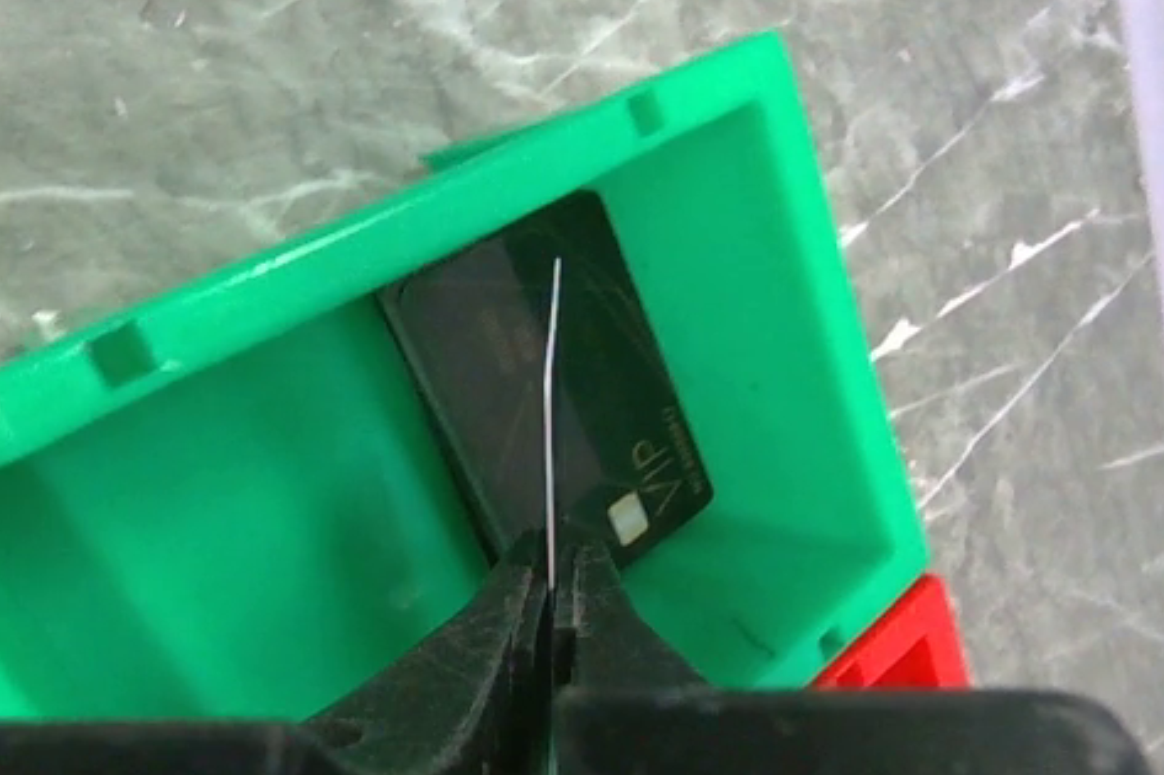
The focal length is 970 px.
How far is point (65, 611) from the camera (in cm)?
18.8
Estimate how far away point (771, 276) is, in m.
0.192
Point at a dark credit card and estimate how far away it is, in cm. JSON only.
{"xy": [468, 318], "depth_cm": 20.9}
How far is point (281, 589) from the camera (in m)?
0.212
